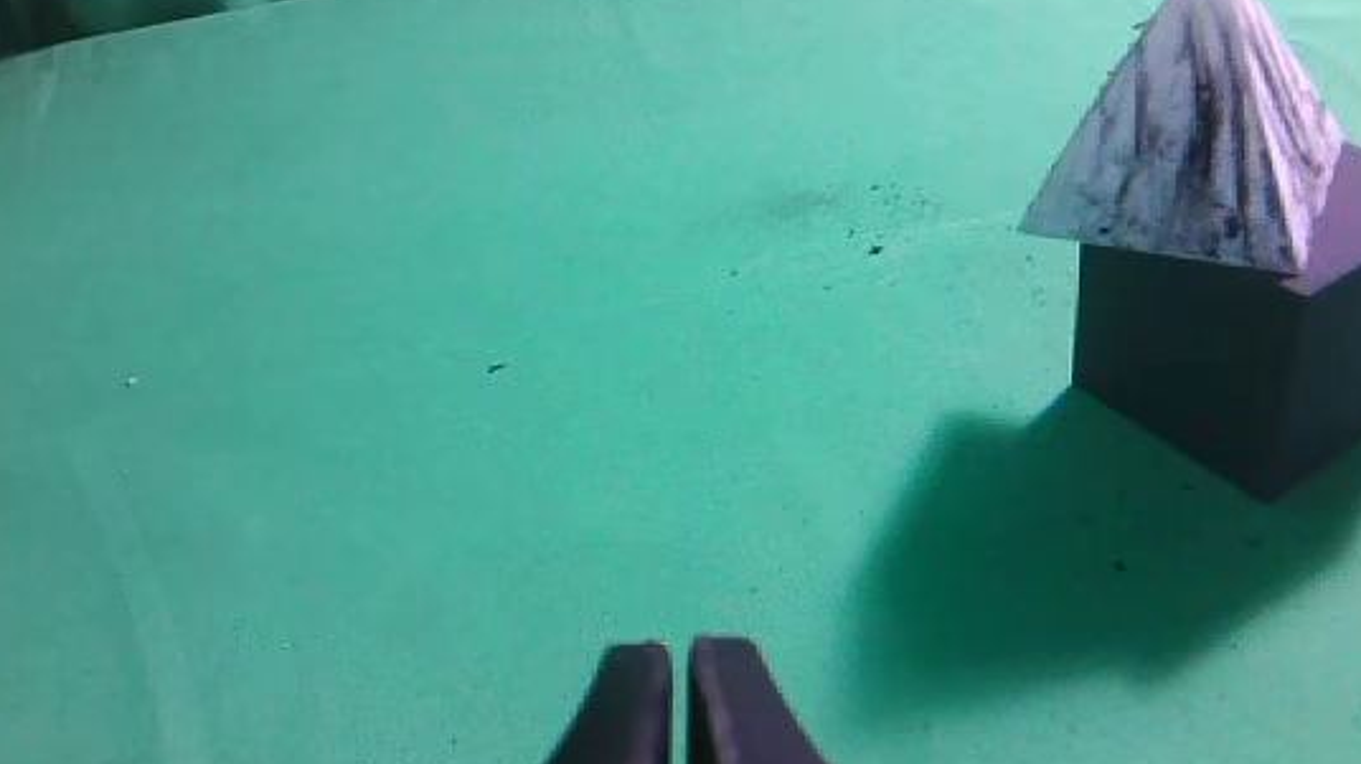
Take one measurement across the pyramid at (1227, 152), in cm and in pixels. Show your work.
Real span: about 5.6 cm
Opposite edges: (1110, 77), (1322, 212)
Apparent span = sqrt((1322 - 1110)^2 + (212 - 77)^2) = 251 px
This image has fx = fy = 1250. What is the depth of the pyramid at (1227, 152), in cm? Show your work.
Depth = focal length * real span / apparent span = 1250 * 5.6 / 251 = 27.9 cm
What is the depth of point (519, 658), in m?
0.306
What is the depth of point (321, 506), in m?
0.362
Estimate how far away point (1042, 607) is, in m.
0.290
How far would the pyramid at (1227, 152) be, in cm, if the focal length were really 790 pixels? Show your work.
Depth = focal length * real span / apparent span = 790 * 5.6 / 251 = 17.6 cm
